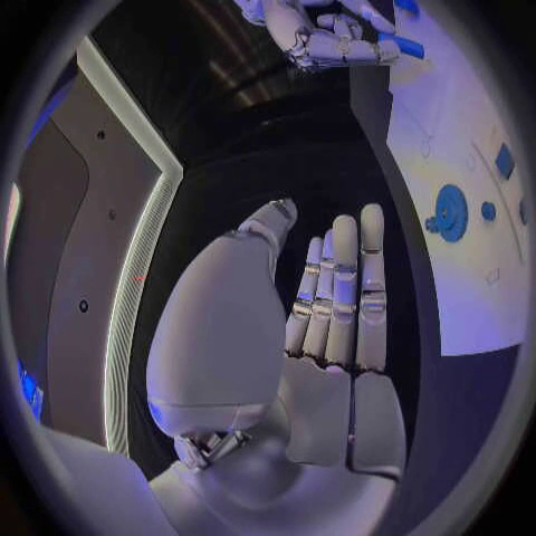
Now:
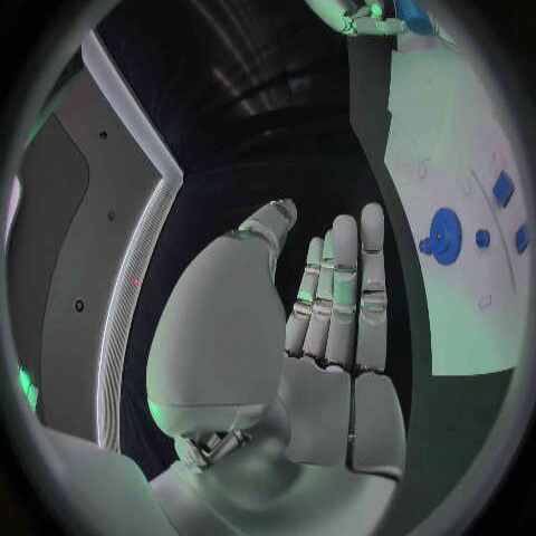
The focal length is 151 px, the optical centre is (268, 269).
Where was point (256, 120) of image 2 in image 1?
[254, 110]
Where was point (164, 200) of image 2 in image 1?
[164, 197]
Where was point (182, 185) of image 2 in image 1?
[182, 180]
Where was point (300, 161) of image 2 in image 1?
[301, 149]
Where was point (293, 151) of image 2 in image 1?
[293, 140]
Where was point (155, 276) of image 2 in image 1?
[158, 272]
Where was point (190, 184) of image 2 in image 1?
[190, 179]
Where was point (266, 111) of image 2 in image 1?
[264, 101]
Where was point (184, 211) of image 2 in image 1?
[185, 206]
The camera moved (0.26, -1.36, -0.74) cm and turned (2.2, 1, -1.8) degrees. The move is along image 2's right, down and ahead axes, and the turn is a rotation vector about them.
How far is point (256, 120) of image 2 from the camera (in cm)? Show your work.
Match in image 1: (254, 110)
Lens distortion: small
Corrected for the turn = (254, 110) rotated by (-2.2, -1, 1.8) degrees = (257, 121)
Parallax in x = 257 - 256 = 1 px, too small to triangulate
Depth by eye ≈ 117.9 cm
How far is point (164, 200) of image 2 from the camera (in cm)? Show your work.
Match in image 1: (164, 197)
Lens distortion: too large to triangulate
Depth by eye ≈ 145.3 cm
